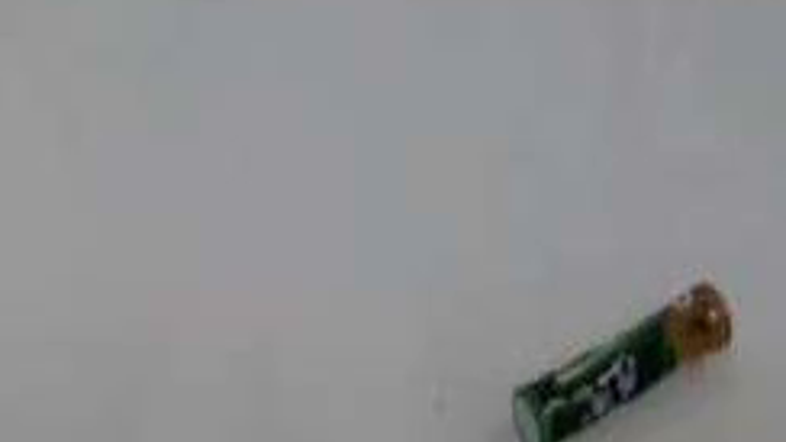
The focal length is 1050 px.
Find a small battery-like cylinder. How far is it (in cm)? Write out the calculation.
Location: (562, 401)
Edge pixels: (518, 428), (726, 305)
Size in the image = sqrt((726 - 518)^2 + (428 - 305)^2) = 242 px
True size ≈ 4.4 cm
Depth = focal length * true size / size in the image = 1050 * 4.4 / 242 = 19.1 cm
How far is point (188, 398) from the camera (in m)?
0.204
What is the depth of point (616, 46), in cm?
25.5
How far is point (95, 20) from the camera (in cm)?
27.8
